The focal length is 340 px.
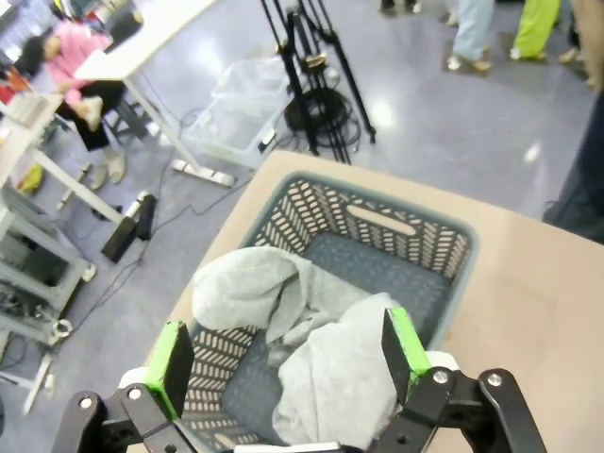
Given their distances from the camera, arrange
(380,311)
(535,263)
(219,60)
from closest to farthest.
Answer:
(380,311) → (535,263) → (219,60)

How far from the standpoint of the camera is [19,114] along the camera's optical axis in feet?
4.33

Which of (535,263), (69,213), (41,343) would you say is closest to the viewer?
(535,263)

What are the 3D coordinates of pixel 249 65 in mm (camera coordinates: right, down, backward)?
(-346, -1122, -2066)

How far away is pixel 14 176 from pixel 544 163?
4478 millimetres

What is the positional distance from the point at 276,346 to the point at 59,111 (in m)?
2.32

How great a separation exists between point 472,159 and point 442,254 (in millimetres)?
1332

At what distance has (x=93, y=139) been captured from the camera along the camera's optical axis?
1.92m

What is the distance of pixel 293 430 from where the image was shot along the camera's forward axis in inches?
10.48

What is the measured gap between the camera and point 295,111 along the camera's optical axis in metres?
1.87

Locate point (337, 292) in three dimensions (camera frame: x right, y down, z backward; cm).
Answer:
(4.1, 6.7, -39.6)

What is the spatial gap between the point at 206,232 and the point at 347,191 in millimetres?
1468

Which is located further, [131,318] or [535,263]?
[131,318]

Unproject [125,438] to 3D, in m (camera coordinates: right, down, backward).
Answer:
(-0.056, 0.065, -0.085)

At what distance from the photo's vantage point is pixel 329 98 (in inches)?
73.40

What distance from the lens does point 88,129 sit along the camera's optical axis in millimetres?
1871

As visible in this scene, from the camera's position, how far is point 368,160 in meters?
1.63

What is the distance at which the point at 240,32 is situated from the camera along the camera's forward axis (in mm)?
2691

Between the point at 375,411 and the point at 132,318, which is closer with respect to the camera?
the point at 375,411

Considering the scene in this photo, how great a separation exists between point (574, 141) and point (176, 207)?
2204 millimetres

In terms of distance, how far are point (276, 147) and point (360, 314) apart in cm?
163.8

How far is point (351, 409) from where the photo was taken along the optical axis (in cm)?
25.0

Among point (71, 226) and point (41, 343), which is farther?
point (71, 226)
